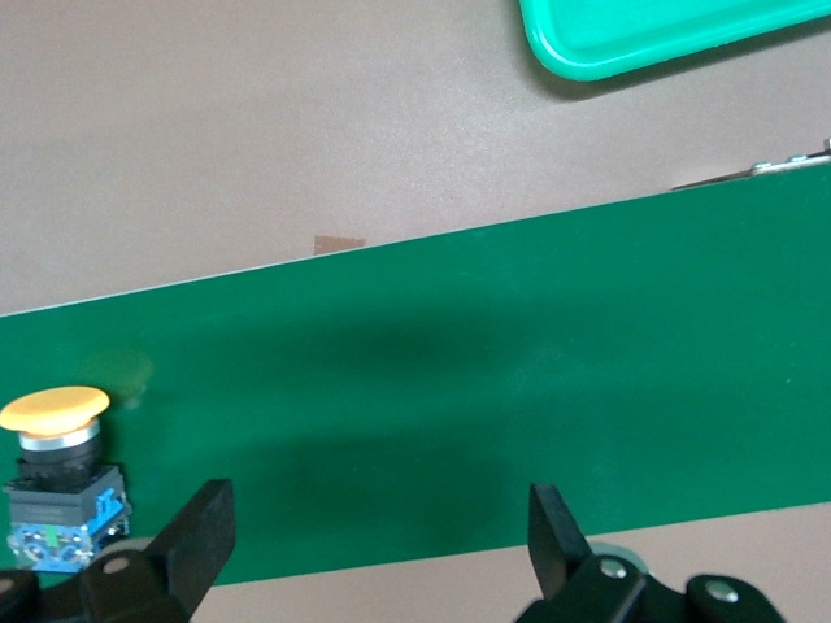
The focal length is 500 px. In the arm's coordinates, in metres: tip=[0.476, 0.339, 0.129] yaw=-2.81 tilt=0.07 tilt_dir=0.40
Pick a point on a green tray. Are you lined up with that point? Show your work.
Green tray: at (587, 39)
Spot straight below the gripper: (402, 427)
Error right in the picture ≈ 0.095 m
Error up in the picture ≈ 0.190 m
Picture right, in the arm's axes = (cos(yaw), sin(yaw)) = (cos(-2.81), sin(-2.81)) = (-0.946, -0.326)
Picture up, in the arm's axes = (-sin(yaw), cos(yaw)) = (0.326, -0.946)
Move = error right × picture right + error up × picture up = 0.095 × (-0.946, -0.326) + 0.190 × (0.326, -0.946) = (-0.028, -0.211) m
Goal = tip + move = (0.476, 0.339) + (-0.028, -0.211) = (0.448, 0.128) m
Distance to move = √((-0.028)² + (-0.211)²) = 0.213 m
Lined up (within 0.02 m)? 0.213 ≥ 0.02, so no
